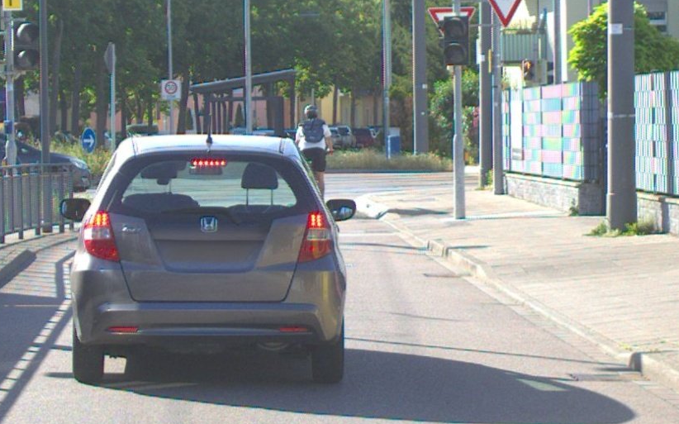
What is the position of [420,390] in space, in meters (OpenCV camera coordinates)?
(0.49, 1.07, 17.08)

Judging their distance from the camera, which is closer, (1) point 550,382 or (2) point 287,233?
(2) point 287,233

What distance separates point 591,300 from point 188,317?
9128 millimetres

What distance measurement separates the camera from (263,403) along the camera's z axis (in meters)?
16.1

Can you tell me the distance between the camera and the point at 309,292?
16.4 meters

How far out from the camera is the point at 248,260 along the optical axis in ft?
53.6

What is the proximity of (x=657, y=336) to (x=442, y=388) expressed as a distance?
3958 mm

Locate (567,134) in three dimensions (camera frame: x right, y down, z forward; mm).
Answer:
(3652, -1240, 45512)

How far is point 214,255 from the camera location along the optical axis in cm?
1637

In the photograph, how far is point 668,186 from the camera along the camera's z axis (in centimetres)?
3534

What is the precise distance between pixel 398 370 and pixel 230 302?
2274 millimetres

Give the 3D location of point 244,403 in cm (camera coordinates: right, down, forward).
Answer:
(-54, 108, 1608)

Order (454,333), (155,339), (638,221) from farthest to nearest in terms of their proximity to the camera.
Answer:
(638,221), (454,333), (155,339)

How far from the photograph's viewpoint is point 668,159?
3541 cm

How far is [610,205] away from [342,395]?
80.2 ft

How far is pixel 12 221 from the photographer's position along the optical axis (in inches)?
1340

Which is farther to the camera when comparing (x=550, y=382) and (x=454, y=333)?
(x=454, y=333)

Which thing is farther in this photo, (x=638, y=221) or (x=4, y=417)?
(x=638, y=221)

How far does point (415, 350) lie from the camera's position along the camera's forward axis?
1997cm

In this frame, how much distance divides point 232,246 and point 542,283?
11.6 metres

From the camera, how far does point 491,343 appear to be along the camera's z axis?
2078 cm

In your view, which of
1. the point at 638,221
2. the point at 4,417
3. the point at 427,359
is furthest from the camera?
the point at 638,221

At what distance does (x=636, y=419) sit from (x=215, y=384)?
2936mm
